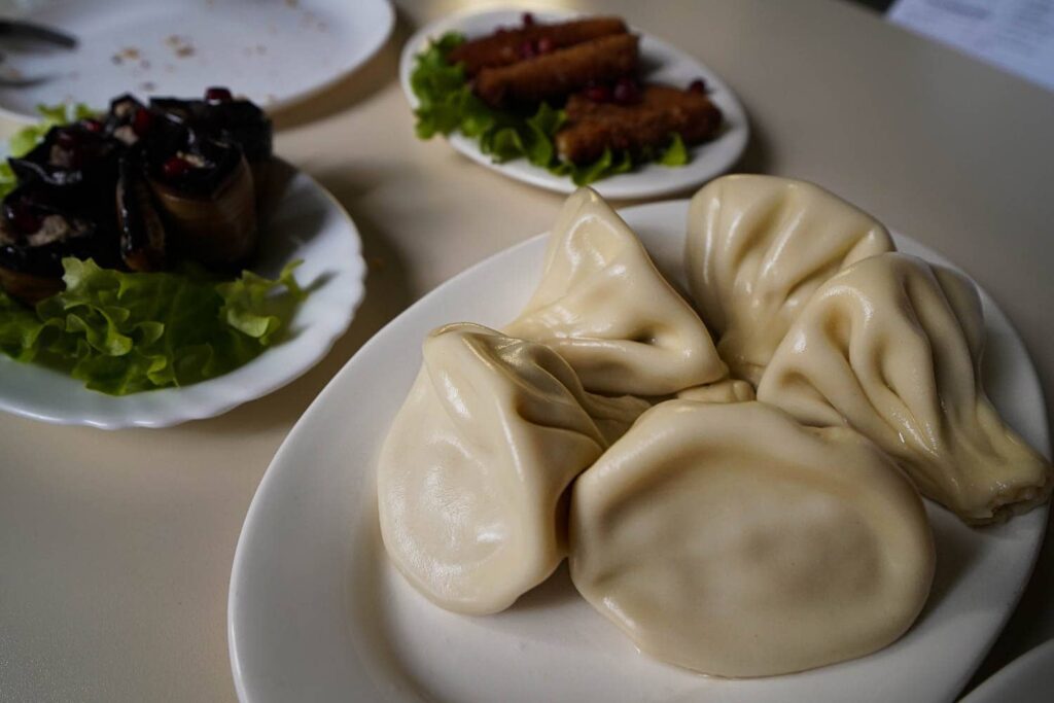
Q1. Looking at this picture, how long is the breaded fried stick seen at (x=529, y=36)? [mm]
A1. I'd guess 82 mm.

Q2. open gripper how much for the khinkali dumpling seen at (x=750, y=541)? [mm]
A2. 71 mm

Q3. For my lab report, what is the width of the eggplant roll seen at (x=204, y=197)? [mm]
A3. Approximately 35 mm.

